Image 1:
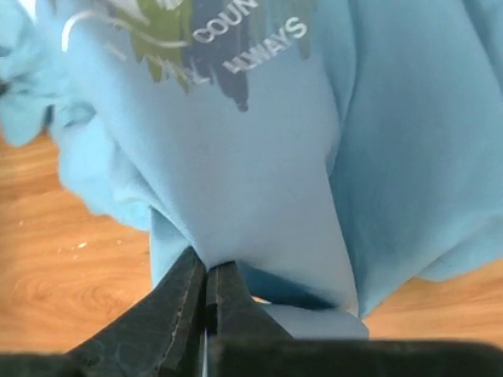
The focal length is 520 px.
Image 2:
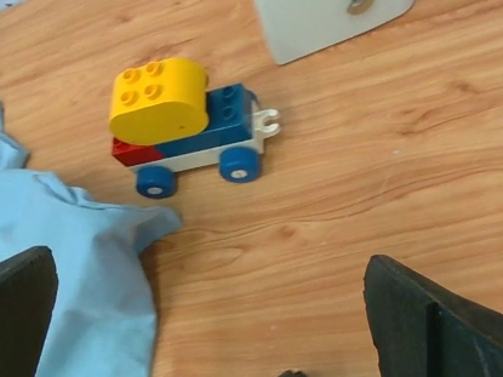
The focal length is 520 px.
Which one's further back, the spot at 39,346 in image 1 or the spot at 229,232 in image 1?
the spot at 39,346 in image 1
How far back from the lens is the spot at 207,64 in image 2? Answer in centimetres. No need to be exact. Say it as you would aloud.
forty-one centimetres
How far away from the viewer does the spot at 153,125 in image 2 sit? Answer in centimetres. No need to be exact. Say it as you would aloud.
thirty-one centimetres
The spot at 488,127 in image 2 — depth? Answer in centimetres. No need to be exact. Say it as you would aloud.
thirty-one centimetres
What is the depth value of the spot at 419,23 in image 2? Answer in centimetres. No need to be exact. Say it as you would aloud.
thirty-six centimetres
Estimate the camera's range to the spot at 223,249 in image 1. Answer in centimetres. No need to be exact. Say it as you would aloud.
fourteen centimetres
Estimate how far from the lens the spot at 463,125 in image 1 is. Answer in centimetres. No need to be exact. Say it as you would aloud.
twenty-four centimetres
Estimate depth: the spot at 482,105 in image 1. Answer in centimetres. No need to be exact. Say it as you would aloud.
twenty-four centimetres
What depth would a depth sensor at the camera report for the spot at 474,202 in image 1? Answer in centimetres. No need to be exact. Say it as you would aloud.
twenty-four centimetres
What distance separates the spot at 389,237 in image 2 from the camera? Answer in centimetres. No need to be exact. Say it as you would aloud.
thirty centimetres
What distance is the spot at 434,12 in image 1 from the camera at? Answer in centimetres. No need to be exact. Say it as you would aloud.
twenty-five centimetres
